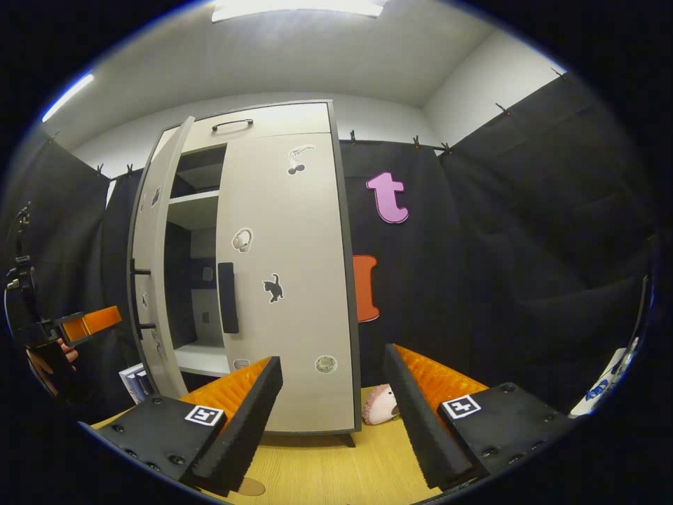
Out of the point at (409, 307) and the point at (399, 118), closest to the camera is the point at (409, 307).
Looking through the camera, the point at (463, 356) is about 94.6 cm away.
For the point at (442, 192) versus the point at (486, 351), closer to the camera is the point at (486, 351).
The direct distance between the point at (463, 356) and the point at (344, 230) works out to 108.6 cm.
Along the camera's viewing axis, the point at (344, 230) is 44.2 cm out.
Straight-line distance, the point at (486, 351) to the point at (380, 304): 62.3 cm.
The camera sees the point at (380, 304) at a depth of 93.7 cm.
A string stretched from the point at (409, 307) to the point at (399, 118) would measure 187.9 cm.
